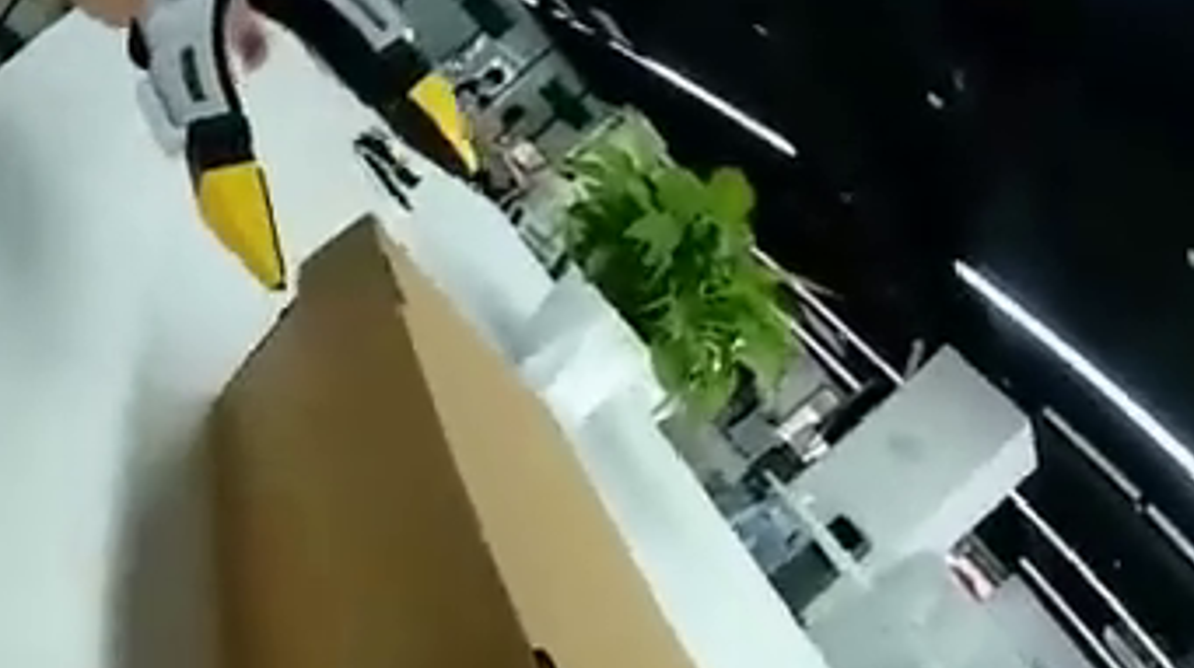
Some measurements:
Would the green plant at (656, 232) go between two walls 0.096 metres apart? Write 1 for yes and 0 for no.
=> 0
